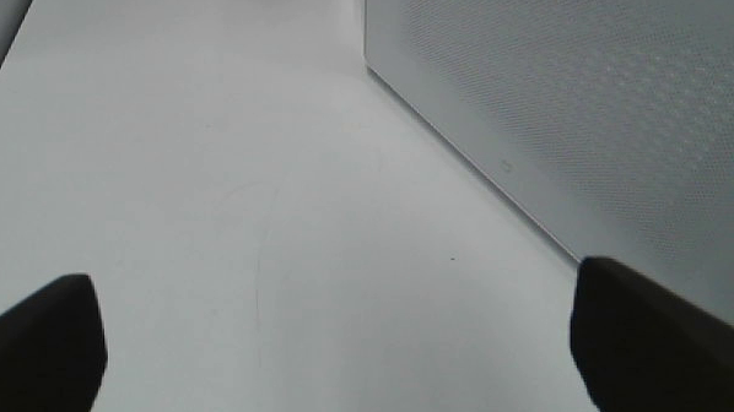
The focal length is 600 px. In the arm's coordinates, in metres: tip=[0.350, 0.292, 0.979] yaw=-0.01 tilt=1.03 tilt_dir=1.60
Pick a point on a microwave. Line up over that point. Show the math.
Microwave: at (562, 64)
Where the gripper would land: below the image
Offset right in the image: about 0.122 m
Offset up in the image: about 0.215 m
Image right, in the arm's axes = (cos(yaw), sin(yaw)) = (cos(-0.01), sin(-0.01)) = (1.000, -0.010)
Image up, in the arm's axes = (-sin(yaw), cos(yaw)) = (0.010, 1.000)
Move = offset right * image right + offset up * image up = 0.122 * (1.000, -0.010) + 0.215 * (0.010, 1.000) = (0.124, 0.214) m
Target = tip + move = (0.350, 0.292) + (0.124, 0.214) = (0.474, 0.506) m
Distance to move = sqrt(0.124^2 + 0.214^2) = 0.247 m
Lined up before moving (within 0.02 m)? 0.247 >= 0.02, so no
